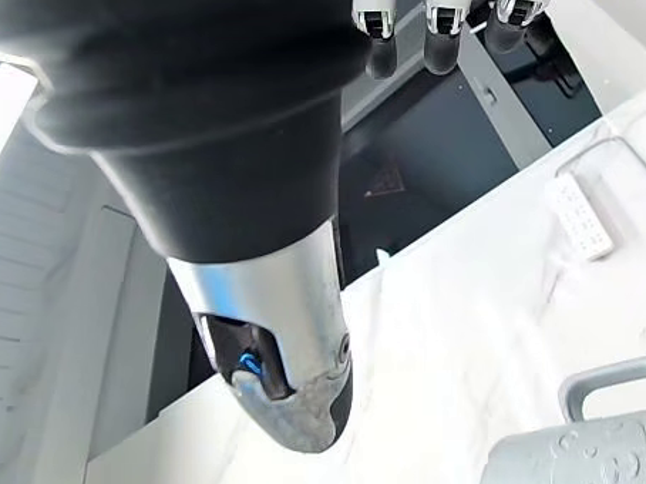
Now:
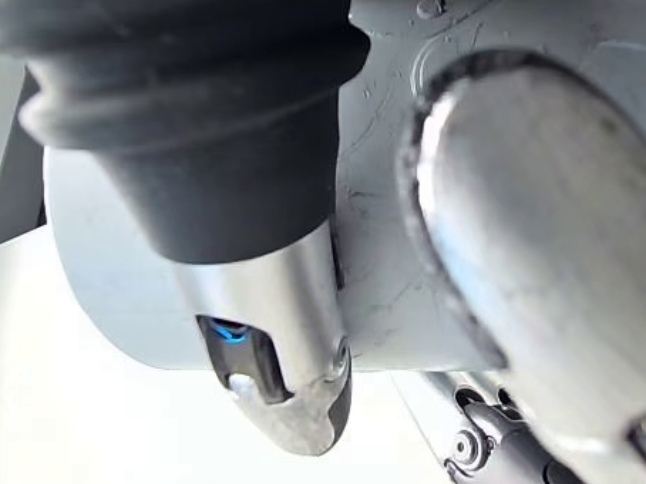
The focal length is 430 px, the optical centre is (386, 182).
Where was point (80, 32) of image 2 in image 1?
on the gripper
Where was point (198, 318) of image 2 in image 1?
on the gripper
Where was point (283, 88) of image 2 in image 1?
on the gripper
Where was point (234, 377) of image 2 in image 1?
on the gripper
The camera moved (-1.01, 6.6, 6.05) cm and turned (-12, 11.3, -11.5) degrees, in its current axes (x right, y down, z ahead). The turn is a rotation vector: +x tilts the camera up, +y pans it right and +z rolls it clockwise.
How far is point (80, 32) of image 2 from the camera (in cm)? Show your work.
Match in image 1: it moves with the camera, so can't triangulate
Depth by eye ≈ 4.6 cm
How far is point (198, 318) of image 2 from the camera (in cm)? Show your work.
Match in image 1: it moves with the camera, so can't triangulate
Depth by eye ≈ 6.8 cm
